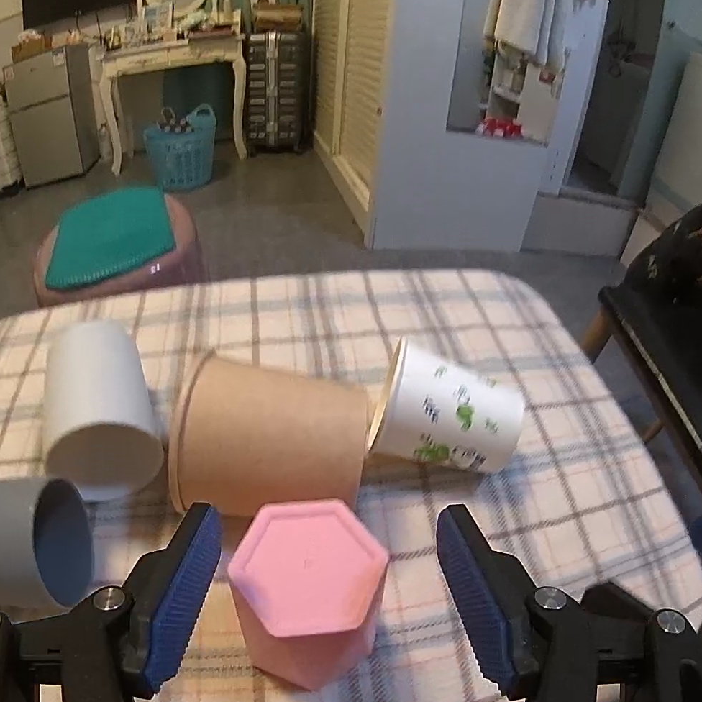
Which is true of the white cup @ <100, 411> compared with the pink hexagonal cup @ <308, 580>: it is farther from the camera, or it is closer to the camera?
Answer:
farther
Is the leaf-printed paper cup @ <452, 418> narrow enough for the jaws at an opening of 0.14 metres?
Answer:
yep
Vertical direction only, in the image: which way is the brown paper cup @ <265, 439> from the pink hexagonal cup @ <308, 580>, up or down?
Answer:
up
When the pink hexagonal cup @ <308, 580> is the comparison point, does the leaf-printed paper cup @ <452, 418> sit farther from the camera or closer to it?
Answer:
farther
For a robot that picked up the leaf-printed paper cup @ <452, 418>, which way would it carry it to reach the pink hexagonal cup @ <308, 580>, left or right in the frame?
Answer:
left
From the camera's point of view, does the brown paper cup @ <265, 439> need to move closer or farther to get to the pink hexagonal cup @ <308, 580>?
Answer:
closer
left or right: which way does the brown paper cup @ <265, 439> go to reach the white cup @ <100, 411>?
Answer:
left
